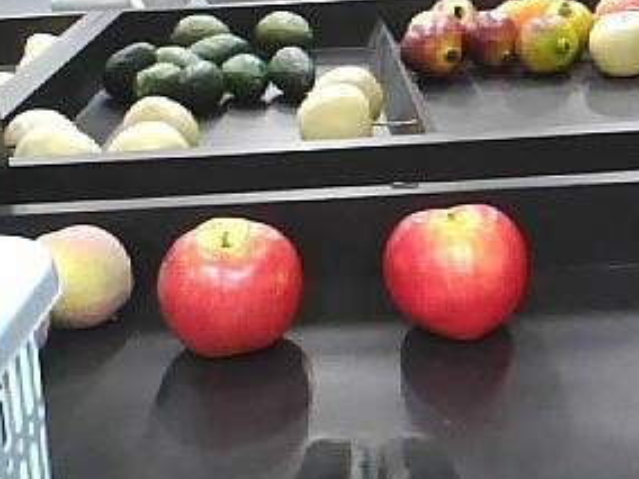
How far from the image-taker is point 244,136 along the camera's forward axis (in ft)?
4.003

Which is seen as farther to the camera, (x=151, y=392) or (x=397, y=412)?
(x=151, y=392)

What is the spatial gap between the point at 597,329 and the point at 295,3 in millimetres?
955

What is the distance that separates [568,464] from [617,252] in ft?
0.930

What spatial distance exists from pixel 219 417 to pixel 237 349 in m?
0.066

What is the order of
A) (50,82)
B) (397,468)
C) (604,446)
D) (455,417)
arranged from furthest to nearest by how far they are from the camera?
(50,82) → (455,417) → (604,446) → (397,468)

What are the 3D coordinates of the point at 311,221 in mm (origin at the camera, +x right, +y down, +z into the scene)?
(-6, -13, 845)

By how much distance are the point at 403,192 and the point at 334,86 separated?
0.286m

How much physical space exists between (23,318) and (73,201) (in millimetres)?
481

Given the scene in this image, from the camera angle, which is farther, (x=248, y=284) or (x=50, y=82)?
(x=50, y=82)

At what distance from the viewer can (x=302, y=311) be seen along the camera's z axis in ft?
2.693

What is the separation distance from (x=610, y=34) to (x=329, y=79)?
38.6 centimetres

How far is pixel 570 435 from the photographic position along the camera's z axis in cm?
63.5

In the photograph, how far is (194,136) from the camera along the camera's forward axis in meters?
1.108

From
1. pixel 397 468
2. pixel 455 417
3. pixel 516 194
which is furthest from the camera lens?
pixel 516 194

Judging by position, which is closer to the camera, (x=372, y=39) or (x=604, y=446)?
(x=604, y=446)

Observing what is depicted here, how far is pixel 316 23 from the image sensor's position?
159.3cm

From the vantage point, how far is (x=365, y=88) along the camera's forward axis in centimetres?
114.3

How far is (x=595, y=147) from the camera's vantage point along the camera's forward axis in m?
0.931

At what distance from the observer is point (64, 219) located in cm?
86.0

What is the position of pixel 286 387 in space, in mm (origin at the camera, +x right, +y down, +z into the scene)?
(-21, 96, 716)

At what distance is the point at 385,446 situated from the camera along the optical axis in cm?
62.5

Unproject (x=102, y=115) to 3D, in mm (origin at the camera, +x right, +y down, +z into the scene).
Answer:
(-256, -146, 1325)
